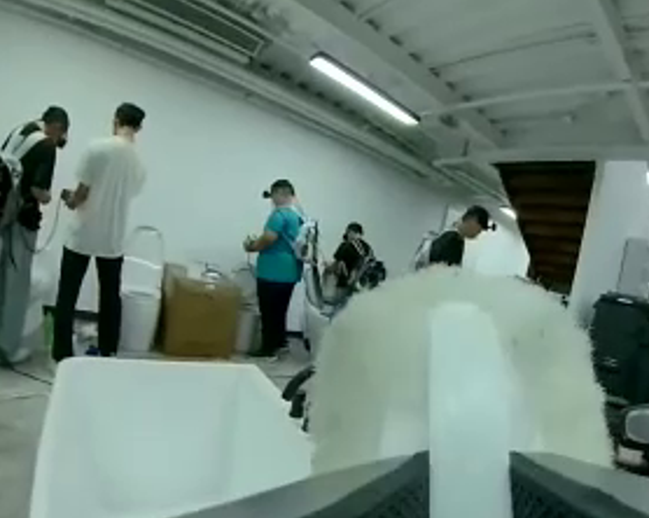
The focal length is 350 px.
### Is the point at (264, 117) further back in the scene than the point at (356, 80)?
Yep.

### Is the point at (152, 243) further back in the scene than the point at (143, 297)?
Yep.

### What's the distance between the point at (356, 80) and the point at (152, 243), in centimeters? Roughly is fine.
226 cm.

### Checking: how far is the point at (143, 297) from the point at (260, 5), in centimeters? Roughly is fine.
247 cm.

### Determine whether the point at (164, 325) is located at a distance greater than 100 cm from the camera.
Yep.

